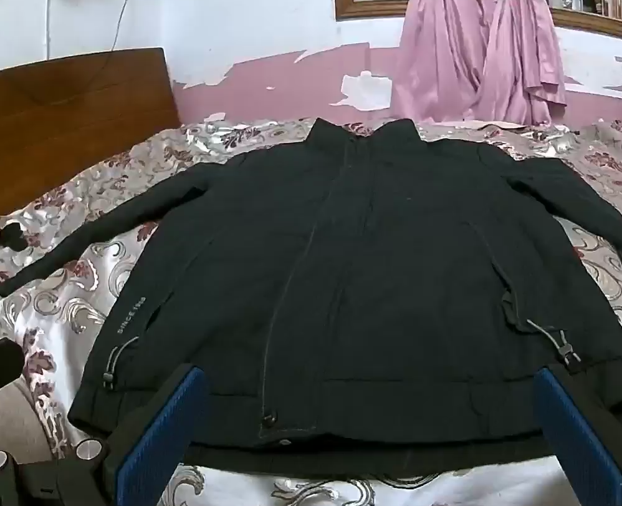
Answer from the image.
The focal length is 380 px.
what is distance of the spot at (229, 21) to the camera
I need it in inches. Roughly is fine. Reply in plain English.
The estimated depth of the spot at (229, 21) from the camera is 58 in.

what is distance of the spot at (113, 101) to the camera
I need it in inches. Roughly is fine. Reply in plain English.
The estimated depth of the spot at (113, 101) from the camera is 51 in.

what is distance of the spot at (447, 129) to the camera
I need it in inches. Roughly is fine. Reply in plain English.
The estimated depth of the spot at (447, 129) from the camera is 46 in.

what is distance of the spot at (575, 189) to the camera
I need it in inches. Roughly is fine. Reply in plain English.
The estimated depth of the spot at (575, 189) from the camera is 17 in.

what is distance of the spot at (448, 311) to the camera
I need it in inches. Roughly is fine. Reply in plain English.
The estimated depth of the spot at (448, 311) from the camera is 10 in.

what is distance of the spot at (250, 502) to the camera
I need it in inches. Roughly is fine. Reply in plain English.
The estimated depth of the spot at (250, 502) from the camera is 9 in.

